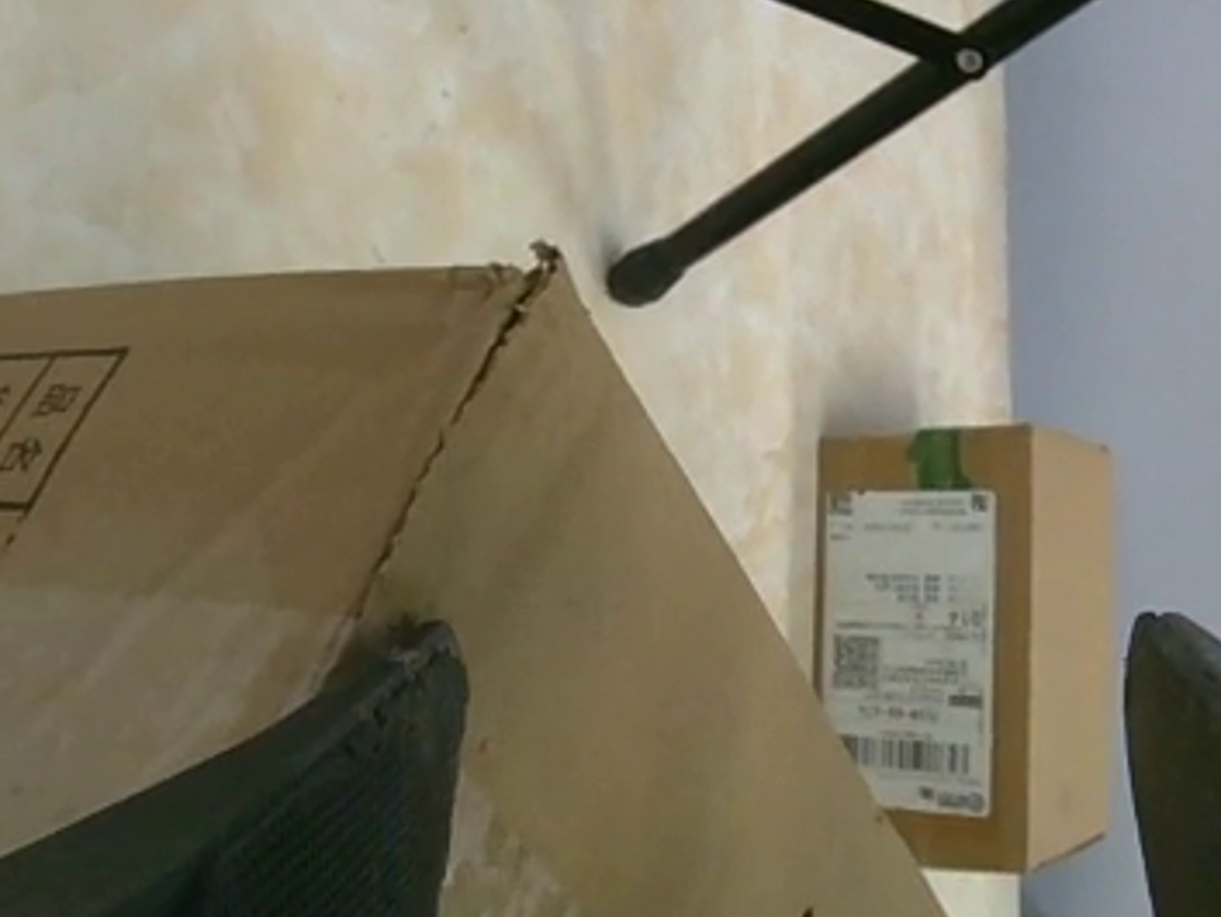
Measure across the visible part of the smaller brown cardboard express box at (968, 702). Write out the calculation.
Actual size ≈ 17.6 cm
Edge pixels: (968, 430), (968, 870)
Apparent size = 870 − 430 = 440 px
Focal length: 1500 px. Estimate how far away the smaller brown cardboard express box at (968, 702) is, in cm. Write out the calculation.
Depth = focal length × actual size ÷ apparent size = 1500 × 17.6 ÷ 440 = 60.0 cm
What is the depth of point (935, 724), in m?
0.60
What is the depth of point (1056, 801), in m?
0.61
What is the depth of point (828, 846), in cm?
22.7
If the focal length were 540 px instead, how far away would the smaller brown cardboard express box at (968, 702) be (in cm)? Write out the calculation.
Depth = focal length × actual size ÷ apparent size = 540 × 17.6 ÷ 440 = 21.6 cm
